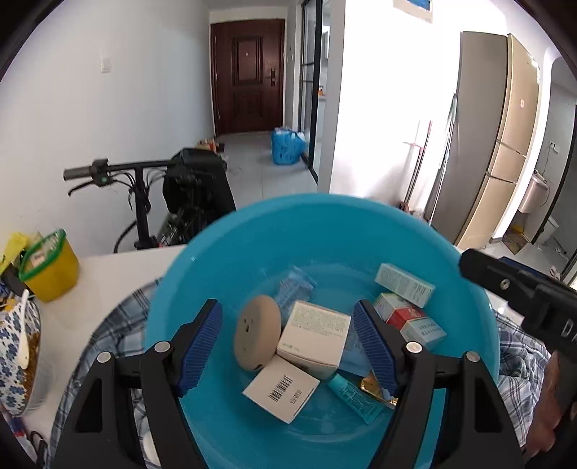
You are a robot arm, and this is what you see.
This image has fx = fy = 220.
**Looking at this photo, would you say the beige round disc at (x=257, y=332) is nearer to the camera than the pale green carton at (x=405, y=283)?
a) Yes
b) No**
a

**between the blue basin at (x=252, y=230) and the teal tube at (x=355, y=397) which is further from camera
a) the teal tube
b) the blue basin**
b

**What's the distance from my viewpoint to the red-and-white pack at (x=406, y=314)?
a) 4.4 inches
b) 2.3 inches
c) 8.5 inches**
c

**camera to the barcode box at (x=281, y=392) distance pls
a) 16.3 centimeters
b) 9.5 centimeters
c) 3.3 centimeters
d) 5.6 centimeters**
a

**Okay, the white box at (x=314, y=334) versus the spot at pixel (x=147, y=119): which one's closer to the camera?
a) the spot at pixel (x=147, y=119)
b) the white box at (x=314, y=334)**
b

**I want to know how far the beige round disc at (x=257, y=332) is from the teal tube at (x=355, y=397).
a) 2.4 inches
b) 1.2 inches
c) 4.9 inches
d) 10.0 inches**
c

